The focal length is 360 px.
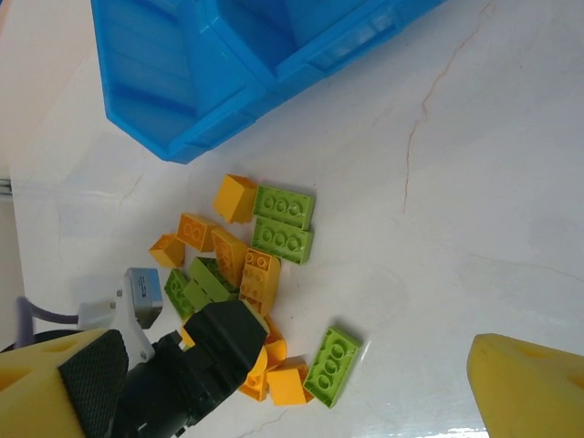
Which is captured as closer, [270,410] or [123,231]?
[270,410]

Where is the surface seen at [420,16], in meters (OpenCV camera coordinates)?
(0.104, -0.163, 0.286)

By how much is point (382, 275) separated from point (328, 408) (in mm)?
124

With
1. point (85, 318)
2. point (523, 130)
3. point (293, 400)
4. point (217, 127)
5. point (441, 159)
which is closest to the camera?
point (523, 130)

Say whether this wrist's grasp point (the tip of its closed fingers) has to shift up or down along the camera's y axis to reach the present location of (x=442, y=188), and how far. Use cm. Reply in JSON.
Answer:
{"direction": "up", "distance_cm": 5.7}

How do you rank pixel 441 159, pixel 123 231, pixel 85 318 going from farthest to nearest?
pixel 123 231, pixel 85 318, pixel 441 159

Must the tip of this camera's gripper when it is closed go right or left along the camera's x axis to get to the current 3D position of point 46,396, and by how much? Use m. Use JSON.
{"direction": "left", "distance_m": 0.047}

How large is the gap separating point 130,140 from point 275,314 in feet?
1.139

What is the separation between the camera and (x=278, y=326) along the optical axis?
1.170 ft

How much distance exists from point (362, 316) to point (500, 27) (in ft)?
0.794

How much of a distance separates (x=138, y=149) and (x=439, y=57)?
1.343ft

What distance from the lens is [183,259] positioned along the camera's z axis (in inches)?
17.53

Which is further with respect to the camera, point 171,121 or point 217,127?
point 171,121

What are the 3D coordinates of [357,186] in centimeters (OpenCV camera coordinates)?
(5.8, -2.8, 31.3)

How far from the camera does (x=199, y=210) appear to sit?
43.0 centimetres

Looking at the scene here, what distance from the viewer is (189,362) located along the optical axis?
24.9cm

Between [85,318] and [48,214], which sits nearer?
[85,318]

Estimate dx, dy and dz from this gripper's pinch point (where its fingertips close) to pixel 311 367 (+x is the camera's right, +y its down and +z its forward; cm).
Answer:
(1.8, 9.8, 22.4)

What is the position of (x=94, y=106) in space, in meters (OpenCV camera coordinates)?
(-0.325, -0.187, 0.590)

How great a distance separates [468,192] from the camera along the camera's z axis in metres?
0.261

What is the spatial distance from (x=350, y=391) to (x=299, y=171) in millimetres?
204

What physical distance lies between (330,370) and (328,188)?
16.2 centimetres

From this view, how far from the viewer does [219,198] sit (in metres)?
0.368

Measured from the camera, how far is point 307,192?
13.48 inches

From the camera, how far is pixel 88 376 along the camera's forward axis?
0.258 ft

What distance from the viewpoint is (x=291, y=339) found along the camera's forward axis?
13.66 inches

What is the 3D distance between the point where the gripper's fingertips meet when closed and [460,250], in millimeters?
210
